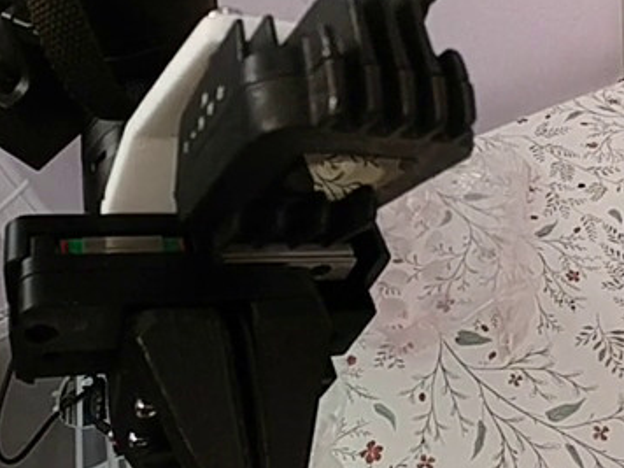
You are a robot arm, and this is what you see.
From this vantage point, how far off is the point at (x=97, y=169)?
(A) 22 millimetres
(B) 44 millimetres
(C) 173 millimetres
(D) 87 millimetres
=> (C) 173 millimetres
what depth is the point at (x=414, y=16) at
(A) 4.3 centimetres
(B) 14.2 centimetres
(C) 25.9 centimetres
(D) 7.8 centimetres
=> (D) 7.8 centimetres
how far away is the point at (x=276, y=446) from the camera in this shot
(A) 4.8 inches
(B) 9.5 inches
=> (A) 4.8 inches
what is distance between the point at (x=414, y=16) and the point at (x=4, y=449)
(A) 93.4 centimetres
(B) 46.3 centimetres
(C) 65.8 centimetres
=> (C) 65.8 centimetres
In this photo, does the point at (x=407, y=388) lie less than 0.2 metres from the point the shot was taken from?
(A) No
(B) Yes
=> (A) No
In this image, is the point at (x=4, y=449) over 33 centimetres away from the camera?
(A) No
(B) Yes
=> (B) Yes
